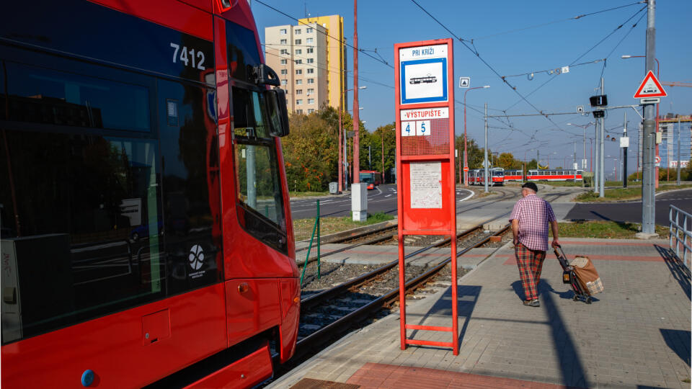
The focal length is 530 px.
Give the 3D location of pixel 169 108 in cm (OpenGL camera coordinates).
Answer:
(-121, 59, -359)

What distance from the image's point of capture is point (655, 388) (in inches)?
172

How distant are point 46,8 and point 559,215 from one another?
2488 cm

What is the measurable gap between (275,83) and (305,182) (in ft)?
160

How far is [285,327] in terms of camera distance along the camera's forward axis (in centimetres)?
478

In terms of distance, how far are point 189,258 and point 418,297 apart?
5.76 m

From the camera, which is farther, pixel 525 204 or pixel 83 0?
pixel 525 204

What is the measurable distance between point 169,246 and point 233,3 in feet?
6.68

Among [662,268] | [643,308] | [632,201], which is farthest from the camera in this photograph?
[632,201]

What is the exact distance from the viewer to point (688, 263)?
9859 mm

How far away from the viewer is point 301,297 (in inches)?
344

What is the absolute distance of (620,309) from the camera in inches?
280

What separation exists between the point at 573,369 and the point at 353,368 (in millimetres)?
2028

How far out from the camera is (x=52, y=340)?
8.84 ft

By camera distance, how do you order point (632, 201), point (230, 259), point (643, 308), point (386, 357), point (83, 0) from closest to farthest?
point (83, 0), point (230, 259), point (386, 357), point (643, 308), point (632, 201)

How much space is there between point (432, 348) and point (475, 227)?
46.1ft

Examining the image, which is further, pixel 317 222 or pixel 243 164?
pixel 317 222

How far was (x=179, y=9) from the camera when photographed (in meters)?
3.69

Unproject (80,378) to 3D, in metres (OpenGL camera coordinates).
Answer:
(-1.42, -0.98, -2.81)

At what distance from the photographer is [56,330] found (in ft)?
8.93

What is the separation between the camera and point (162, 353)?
3365 millimetres

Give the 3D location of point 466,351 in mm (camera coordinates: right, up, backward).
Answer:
(1267, -1653, -5527)

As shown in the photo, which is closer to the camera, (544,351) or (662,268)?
(544,351)
